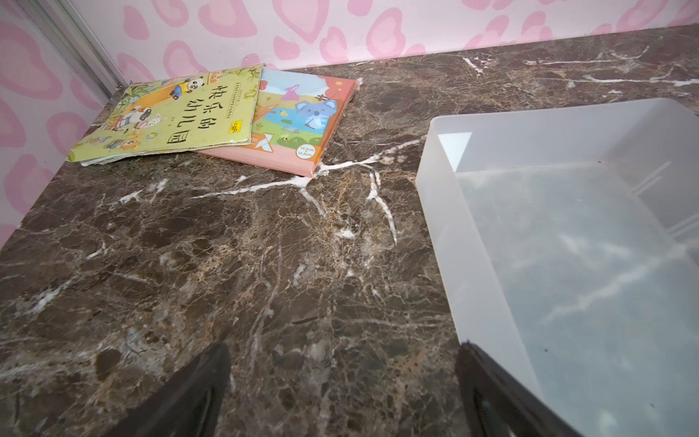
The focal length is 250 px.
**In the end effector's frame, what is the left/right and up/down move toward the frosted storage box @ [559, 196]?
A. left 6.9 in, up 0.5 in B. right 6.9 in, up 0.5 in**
B.

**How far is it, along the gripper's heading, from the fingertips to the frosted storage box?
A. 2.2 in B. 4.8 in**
B.

